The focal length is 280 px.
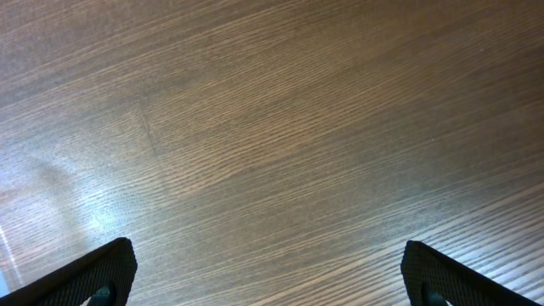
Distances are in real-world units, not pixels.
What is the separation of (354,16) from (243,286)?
28.2 cm

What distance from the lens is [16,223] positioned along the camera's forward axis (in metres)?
0.27

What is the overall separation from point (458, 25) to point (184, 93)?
0.28 metres

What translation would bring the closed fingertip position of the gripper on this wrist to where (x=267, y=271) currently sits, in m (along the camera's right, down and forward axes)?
(-0.002, 0.078, 0.165)

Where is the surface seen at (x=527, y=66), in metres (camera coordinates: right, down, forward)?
(0.249, -0.082, 0.264)

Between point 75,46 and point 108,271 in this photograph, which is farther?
point 75,46

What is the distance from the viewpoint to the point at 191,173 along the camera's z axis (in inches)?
10.40

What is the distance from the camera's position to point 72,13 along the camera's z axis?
27.2 centimetres

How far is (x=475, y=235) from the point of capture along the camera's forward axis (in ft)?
0.85

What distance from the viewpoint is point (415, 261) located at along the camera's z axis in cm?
8.7

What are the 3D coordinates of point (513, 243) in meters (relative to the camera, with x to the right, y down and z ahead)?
(0.231, 0.086, 0.258)

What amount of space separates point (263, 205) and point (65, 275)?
7.97 inches

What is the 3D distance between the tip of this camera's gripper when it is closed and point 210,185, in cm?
17.8

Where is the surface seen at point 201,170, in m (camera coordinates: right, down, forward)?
(-0.066, 0.018, 0.264)

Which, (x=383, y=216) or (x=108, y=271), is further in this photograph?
(x=383, y=216)

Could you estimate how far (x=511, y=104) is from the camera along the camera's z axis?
0.26 metres

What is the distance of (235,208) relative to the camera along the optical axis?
0.861 feet

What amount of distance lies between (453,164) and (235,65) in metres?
0.23

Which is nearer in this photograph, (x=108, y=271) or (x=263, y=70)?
(x=108, y=271)

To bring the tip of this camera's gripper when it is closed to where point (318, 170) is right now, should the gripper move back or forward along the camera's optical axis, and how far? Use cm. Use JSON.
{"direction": "forward", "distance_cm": 16.8}

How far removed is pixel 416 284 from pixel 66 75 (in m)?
0.33

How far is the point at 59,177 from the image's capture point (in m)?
0.27

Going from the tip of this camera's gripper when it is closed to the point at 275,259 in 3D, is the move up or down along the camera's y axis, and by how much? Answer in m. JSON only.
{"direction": "down", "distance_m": 0.067}

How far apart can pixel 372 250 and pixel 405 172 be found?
0.263ft

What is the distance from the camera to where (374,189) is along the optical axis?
0.26 metres
